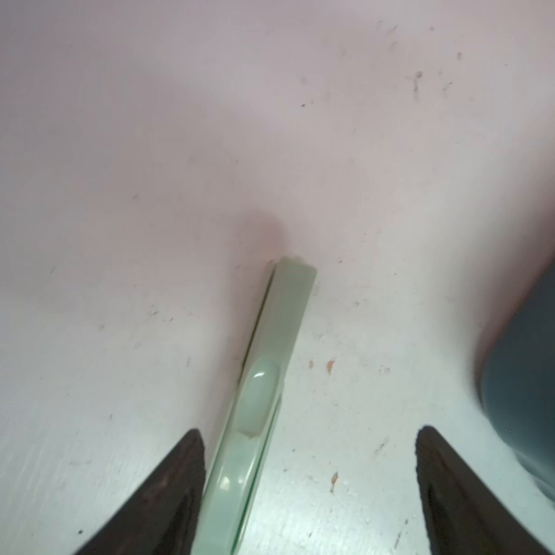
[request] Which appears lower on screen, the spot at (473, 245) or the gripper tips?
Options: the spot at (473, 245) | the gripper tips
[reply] the gripper tips
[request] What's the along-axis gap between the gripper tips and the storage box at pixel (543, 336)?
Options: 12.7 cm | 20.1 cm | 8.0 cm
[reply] 8.0 cm
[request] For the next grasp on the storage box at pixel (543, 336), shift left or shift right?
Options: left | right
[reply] right
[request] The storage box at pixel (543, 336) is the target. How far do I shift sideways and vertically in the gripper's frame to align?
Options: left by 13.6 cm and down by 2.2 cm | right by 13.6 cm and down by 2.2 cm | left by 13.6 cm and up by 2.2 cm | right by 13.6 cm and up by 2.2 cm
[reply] right by 13.6 cm and down by 2.2 cm
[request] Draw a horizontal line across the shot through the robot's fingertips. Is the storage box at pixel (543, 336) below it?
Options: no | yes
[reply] no
